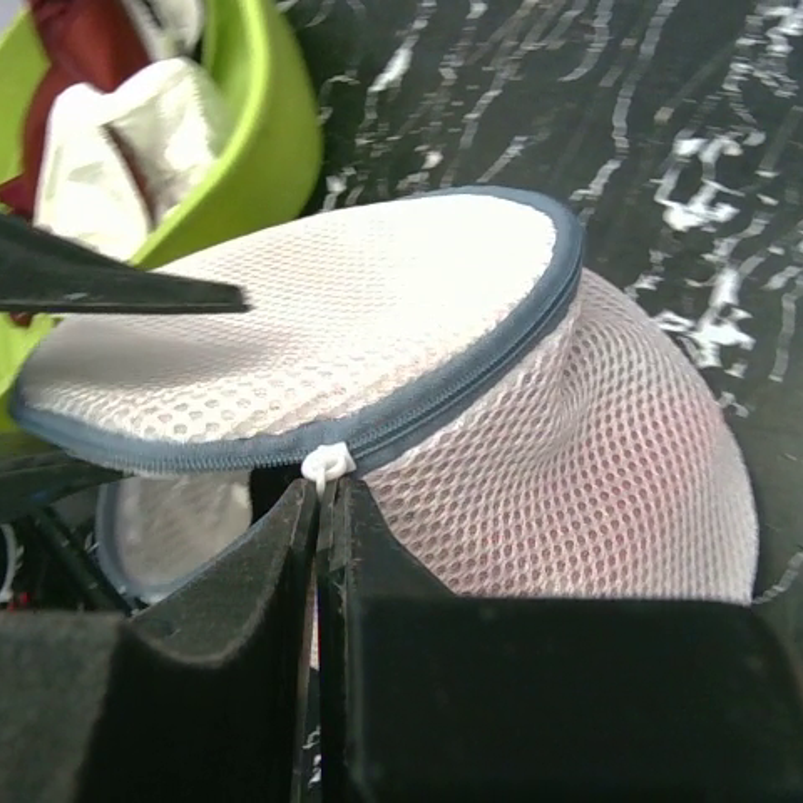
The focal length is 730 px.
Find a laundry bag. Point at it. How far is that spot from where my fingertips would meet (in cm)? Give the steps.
Where the fingertips would meet: at (321, 492), depth ~ 14.9 cm
Laundry bag: at (437, 363), depth ~ 15.2 cm
Ahead = object depth - fingertip depth = 15.2 - 14.9 = 0.3 cm
Right of the fingertips ~ 2.4 cm
Down from the fingertips ~ -2.7 cm
Distance = sqrt(ahead**2 + right**2 + down**2) = sqrt(0.3**2 + 2.4**2 + (-2.7)**2) = 3.6 cm
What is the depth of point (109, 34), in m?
0.41
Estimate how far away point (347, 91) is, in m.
0.41
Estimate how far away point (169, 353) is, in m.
0.17
